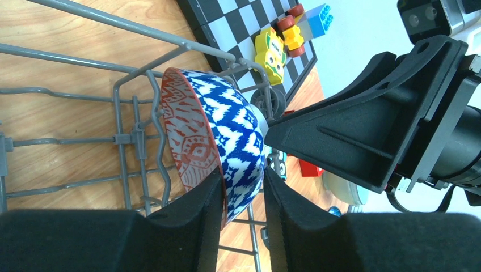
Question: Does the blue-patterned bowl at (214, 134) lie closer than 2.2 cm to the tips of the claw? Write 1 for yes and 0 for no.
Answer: 0

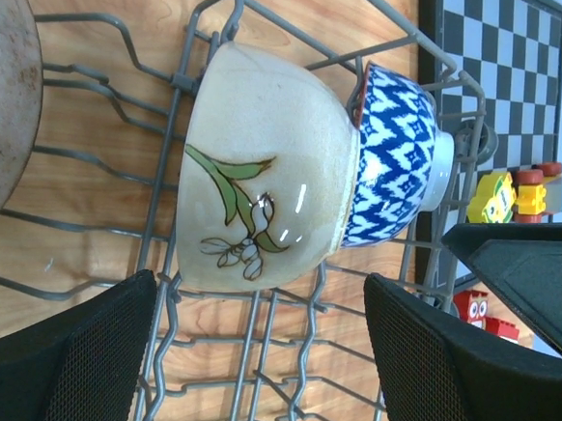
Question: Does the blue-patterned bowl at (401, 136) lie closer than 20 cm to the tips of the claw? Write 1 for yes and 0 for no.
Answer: 1

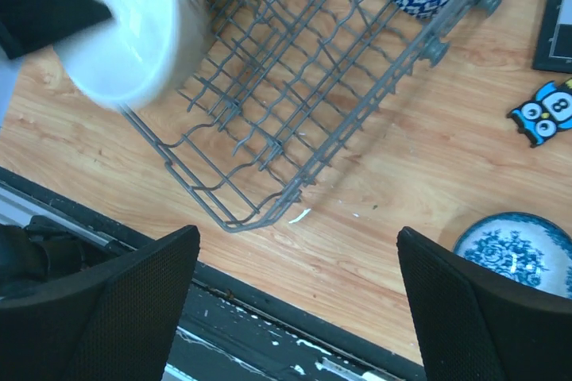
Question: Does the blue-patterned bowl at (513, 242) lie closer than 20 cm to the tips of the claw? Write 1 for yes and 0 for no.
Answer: 0

